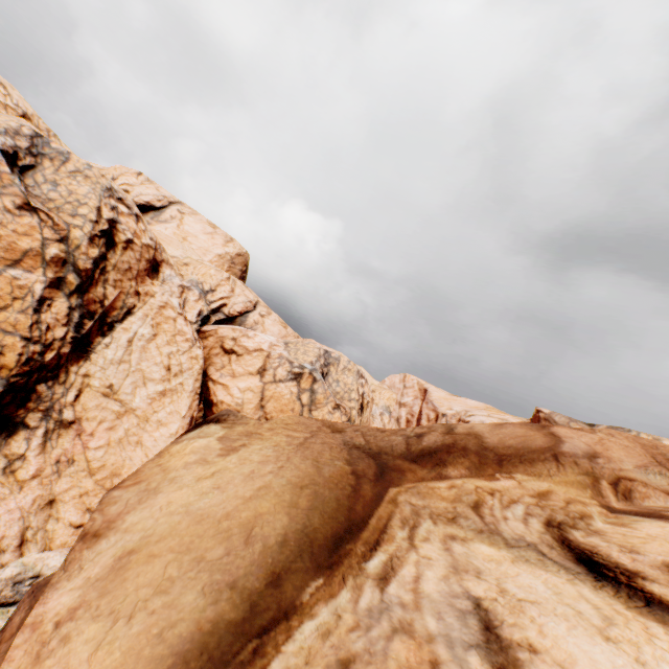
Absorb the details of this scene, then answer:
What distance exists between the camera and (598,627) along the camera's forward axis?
2.42m

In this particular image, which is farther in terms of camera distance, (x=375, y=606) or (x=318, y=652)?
(x=375, y=606)

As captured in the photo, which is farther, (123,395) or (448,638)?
(123,395)

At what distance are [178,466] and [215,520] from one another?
101 centimetres

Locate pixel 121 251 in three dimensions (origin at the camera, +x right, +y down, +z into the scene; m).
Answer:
(-14.89, -5.82, 23.42)

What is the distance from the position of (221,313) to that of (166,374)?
9.44 meters

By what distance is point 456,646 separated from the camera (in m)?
2.31

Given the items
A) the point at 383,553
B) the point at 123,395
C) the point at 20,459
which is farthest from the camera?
the point at 123,395

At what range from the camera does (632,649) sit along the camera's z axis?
7.24 feet

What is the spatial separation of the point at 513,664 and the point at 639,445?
7.21 meters

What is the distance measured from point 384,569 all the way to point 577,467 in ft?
14.3

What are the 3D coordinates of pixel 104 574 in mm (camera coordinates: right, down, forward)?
(-1772, 1845, 2572)

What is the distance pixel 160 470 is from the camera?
3818 mm

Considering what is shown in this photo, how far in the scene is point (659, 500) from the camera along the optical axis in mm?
5188

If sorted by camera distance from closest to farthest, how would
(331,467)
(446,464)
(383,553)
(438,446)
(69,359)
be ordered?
(383,553) → (331,467) → (446,464) → (438,446) → (69,359)

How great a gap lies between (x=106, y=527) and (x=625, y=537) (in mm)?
5645

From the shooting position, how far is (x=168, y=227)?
6131 centimetres

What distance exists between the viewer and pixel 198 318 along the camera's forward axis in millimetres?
32281

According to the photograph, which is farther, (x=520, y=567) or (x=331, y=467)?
(x=331, y=467)

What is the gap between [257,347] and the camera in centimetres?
3422

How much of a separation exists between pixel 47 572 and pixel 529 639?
21155 mm

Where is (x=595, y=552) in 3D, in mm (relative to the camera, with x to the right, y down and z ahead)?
(2834, 2368, 3635)

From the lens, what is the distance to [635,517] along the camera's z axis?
449 centimetres
